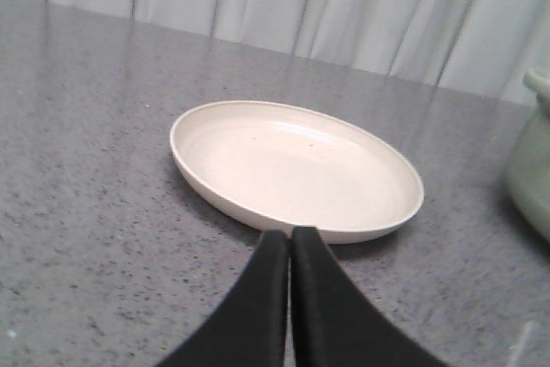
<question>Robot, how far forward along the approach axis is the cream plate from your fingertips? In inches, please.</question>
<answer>10.3 in</answer>
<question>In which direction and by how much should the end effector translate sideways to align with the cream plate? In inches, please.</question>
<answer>left: 0.3 in</answer>
